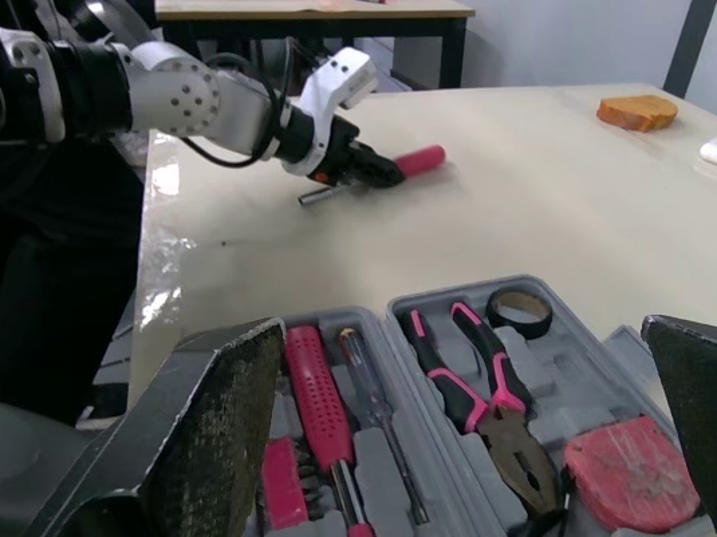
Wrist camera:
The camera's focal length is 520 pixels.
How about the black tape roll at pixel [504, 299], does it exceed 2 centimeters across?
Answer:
Yes.
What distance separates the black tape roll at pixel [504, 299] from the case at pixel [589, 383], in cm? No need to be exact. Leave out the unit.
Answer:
8
